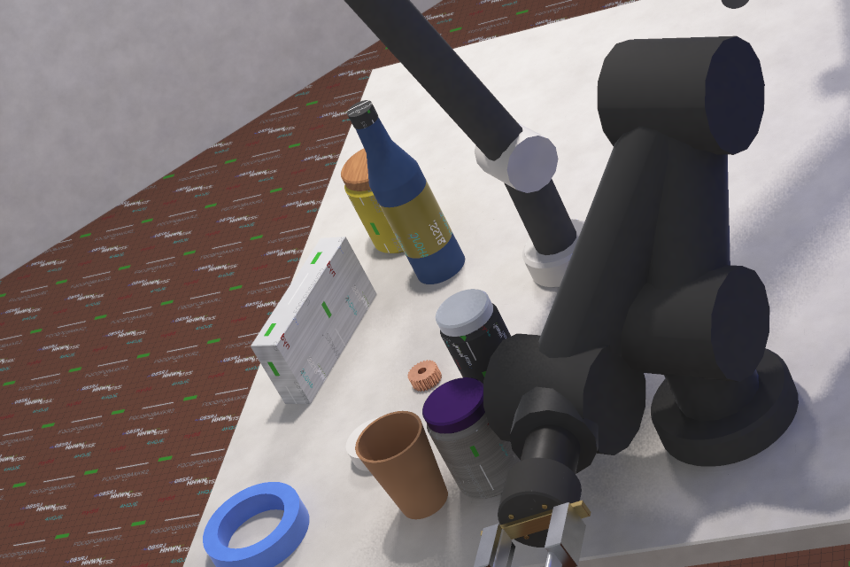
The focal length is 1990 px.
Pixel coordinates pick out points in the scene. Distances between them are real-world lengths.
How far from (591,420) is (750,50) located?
362 millimetres

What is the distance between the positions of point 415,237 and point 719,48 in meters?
0.586

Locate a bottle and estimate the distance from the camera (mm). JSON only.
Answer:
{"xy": [406, 200], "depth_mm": 2210}

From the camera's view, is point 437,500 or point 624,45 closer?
point 624,45

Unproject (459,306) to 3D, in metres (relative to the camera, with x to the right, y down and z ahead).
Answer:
(0.035, 0.022, 1.963)

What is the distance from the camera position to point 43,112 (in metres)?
4.451

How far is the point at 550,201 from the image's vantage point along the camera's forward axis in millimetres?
2129

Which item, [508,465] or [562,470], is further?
[508,465]

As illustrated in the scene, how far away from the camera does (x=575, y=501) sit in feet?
5.675

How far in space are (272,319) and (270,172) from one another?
227.5 cm

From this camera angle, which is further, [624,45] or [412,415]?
[412,415]

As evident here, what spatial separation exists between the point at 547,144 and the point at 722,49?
0.375m

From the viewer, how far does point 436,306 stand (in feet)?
7.352

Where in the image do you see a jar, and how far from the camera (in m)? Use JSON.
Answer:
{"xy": [467, 438], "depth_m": 1.896}

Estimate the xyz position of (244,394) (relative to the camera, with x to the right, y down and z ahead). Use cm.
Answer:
(-34.4, 21.2, 379.7)

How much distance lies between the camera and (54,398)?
4.067m

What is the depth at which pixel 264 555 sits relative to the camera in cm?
199.0

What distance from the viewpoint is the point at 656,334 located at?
5.873ft

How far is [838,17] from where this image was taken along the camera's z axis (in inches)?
93.21
